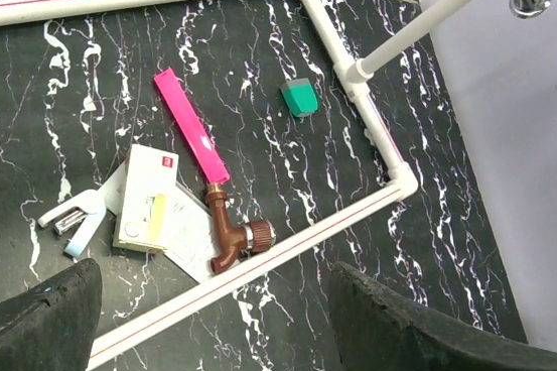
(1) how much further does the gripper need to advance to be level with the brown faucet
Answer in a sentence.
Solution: Along the gripper's pointing direction, the brown faucet lies ahead of the fingertips by 22.9 centimeters.
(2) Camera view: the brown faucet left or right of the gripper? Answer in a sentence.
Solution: The brown faucet lies to the gripper's right.
